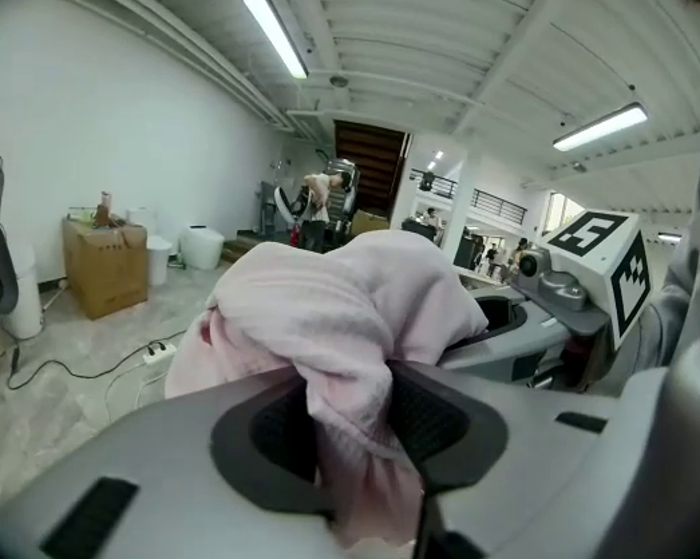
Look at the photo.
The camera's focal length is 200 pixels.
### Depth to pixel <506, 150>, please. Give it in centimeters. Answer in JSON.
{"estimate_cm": 227.4}

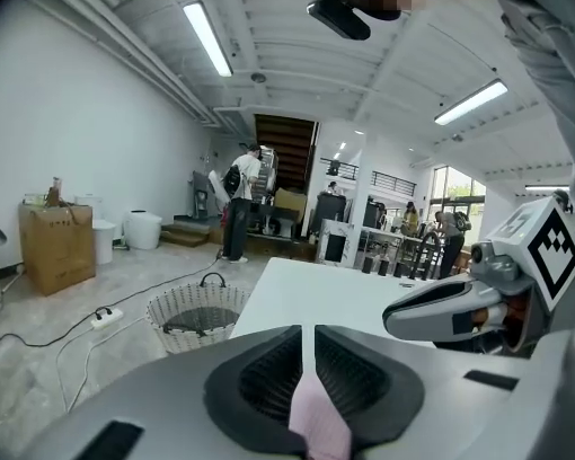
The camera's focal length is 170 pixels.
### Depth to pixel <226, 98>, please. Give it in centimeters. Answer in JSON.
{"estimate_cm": 288.6}

